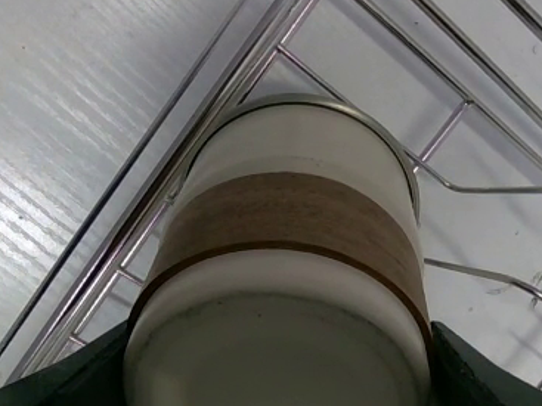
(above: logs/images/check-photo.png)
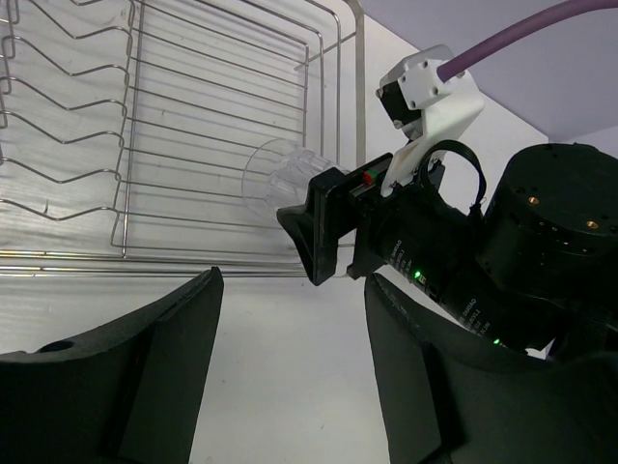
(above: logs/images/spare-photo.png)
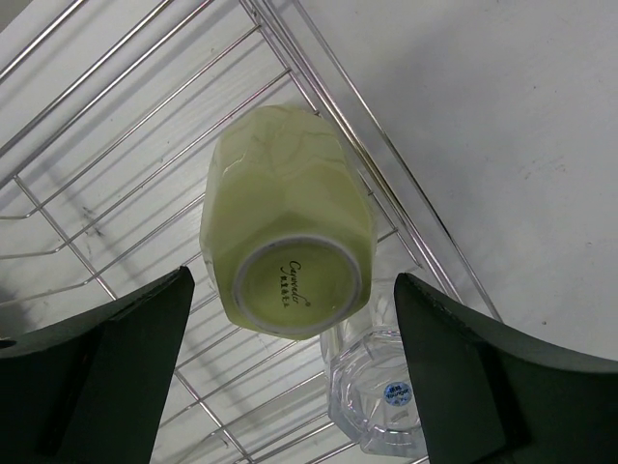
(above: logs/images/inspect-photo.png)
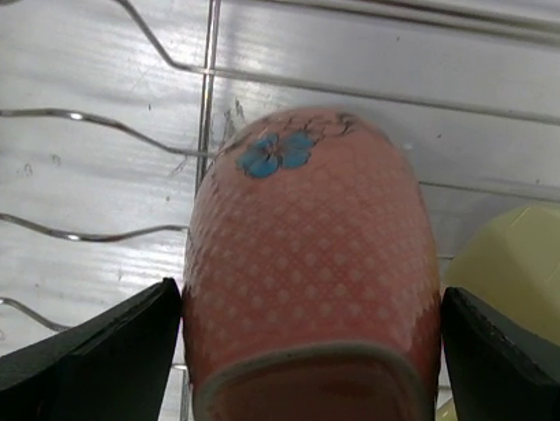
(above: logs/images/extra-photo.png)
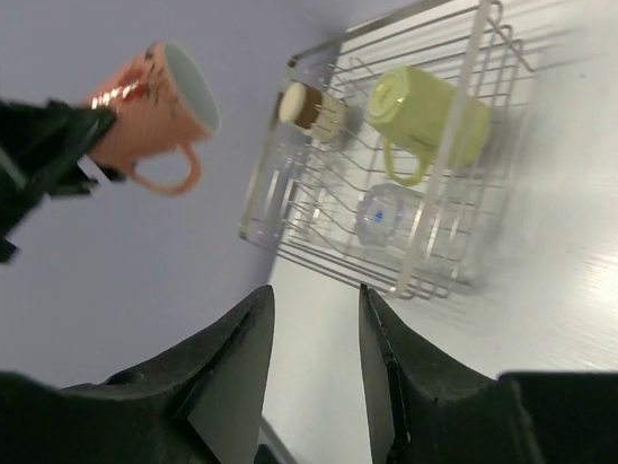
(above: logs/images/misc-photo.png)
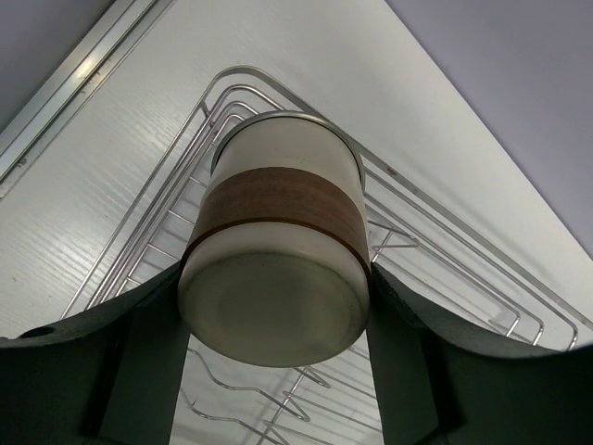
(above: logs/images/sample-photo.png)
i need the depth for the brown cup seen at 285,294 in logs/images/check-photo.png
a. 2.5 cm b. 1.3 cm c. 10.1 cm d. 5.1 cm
c
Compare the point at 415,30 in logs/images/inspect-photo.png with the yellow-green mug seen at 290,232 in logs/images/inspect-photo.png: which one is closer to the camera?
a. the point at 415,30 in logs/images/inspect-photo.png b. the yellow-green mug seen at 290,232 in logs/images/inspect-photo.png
b
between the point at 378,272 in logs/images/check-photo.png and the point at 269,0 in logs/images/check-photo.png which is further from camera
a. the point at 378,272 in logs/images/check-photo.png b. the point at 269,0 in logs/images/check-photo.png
b
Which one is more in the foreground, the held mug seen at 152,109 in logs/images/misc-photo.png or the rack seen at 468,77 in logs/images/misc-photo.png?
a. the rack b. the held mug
b
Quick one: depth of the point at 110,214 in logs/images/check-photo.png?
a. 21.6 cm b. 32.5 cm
a
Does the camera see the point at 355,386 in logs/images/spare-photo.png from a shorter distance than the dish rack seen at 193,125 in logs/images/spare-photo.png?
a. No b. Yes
a
